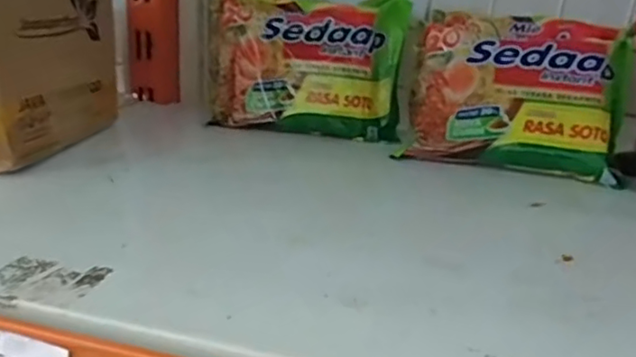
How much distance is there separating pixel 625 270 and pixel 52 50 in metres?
0.35

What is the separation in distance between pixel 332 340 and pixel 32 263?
0.446 ft

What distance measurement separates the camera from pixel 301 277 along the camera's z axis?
0.26 m

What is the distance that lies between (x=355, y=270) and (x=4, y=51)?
23.6 cm

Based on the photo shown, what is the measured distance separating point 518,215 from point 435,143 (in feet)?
0.30

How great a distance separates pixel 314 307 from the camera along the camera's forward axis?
0.24 metres

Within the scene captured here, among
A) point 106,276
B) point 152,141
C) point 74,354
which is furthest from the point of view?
point 152,141

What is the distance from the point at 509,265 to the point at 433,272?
40 millimetres

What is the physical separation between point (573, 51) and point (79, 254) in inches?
13.23

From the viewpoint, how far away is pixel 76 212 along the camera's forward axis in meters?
0.32

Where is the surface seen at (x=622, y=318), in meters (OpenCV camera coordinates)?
(0.124, 0.057, 0.248)

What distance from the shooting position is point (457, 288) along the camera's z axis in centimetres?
26.5

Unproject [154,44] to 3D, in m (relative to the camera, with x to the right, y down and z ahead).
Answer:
(-0.147, -0.120, 0.553)

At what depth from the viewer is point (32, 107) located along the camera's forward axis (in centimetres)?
37.8

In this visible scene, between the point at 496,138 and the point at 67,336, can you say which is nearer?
the point at 67,336

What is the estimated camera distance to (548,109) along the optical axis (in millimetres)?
407

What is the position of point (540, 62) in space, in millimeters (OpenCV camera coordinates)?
(150, -78, 418)

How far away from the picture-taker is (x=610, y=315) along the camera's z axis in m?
0.25

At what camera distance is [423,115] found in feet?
1.43

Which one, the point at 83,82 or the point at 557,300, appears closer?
the point at 557,300

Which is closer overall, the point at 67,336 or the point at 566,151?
the point at 67,336

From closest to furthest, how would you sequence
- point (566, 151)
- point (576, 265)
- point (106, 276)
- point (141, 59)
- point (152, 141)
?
point (106, 276), point (576, 265), point (566, 151), point (152, 141), point (141, 59)

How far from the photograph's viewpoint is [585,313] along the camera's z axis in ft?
0.82
